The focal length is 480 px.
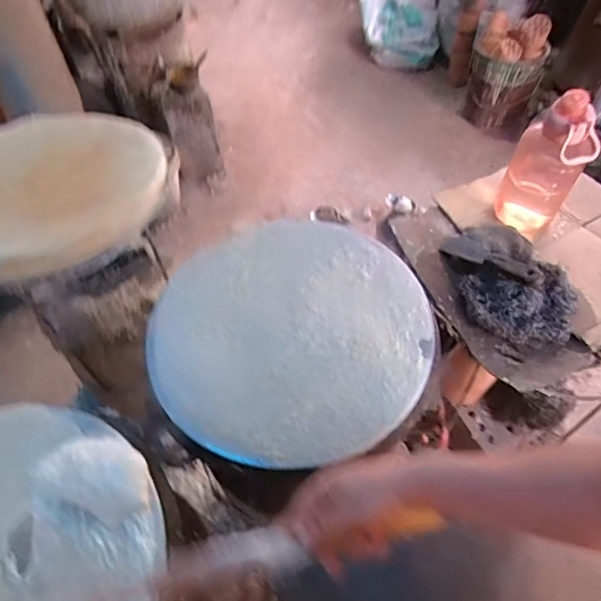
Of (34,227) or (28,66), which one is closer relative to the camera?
(34,227)

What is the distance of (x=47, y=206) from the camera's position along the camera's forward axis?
0.71 metres

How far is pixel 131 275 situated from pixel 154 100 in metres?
1.34

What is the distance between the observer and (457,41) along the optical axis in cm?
250.2

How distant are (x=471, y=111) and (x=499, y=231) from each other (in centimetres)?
175.6

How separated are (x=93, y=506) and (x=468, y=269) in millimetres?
641

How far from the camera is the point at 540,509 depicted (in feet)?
1.28

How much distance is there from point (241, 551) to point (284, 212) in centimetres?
186.2

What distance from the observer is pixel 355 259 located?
2.297 ft

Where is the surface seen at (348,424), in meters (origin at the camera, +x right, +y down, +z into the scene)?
(0.057, 0.144, 0.563)

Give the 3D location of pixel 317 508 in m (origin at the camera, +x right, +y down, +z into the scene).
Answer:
(0.016, 0.197, 0.454)

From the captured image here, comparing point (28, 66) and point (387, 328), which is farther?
point (28, 66)

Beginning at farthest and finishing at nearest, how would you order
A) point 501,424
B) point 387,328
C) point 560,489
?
point 501,424, point 387,328, point 560,489

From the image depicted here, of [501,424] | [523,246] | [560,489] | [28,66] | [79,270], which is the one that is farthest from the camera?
[28,66]

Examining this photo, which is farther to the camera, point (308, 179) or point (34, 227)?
point (308, 179)

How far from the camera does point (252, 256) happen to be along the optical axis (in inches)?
28.30

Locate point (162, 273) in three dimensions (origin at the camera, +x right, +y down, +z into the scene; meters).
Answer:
(-0.287, -0.055, 0.997)

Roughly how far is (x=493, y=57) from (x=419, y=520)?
7.287 ft

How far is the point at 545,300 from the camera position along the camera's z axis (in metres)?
0.75

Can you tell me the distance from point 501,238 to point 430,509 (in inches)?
21.40

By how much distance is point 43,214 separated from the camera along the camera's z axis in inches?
27.61

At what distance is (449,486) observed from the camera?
420 millimetres

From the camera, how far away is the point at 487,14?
236.4 centimetres
